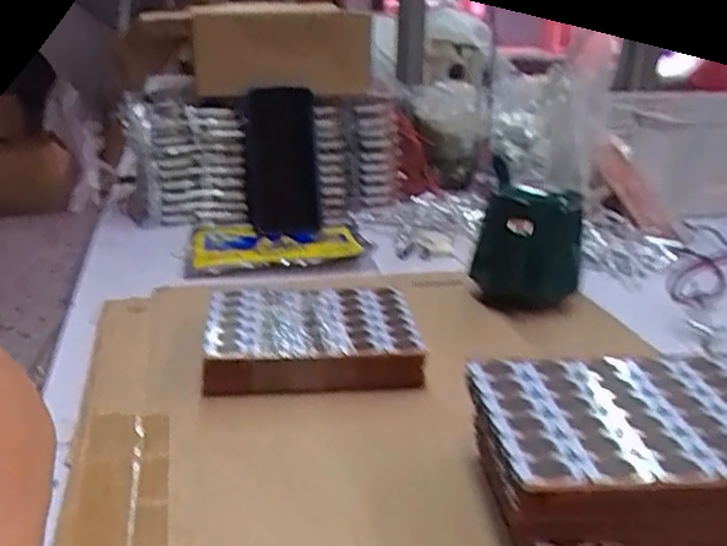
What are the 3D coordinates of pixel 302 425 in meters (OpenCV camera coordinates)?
(-0.039, 0.099, 0.477)

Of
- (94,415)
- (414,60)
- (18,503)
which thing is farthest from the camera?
(414,60)

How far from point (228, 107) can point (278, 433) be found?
1.644 ft

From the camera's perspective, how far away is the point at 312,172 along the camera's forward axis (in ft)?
2.734

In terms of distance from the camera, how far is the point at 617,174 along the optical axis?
2.490 ft

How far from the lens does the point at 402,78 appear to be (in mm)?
1047

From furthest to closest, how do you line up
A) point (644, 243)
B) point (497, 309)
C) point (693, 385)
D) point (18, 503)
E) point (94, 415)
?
point (644, 243) → point (497, 309) → point (94, 415) → point (693, 385) → point (18, 503)

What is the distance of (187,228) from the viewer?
0.823m

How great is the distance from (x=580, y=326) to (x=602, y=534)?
1.078 ft

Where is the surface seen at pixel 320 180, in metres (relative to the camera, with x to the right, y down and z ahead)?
(-0.049, -0.105, 0.838)

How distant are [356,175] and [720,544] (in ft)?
2.085

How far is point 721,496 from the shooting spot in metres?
0.317

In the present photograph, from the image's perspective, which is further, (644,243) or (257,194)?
(257,194)

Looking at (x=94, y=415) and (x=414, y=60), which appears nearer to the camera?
(x=94, y=415)

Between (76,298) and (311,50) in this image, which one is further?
(311,50)

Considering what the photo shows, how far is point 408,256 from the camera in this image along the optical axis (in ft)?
2.529

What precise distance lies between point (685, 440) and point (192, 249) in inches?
21.05

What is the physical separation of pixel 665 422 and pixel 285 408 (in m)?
0.239

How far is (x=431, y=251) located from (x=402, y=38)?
406mm

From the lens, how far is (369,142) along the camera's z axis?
872mm

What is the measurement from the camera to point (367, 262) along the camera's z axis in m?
0.753

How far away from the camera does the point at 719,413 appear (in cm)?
37.4

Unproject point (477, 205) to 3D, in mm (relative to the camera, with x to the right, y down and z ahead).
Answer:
(135, -80, 872)
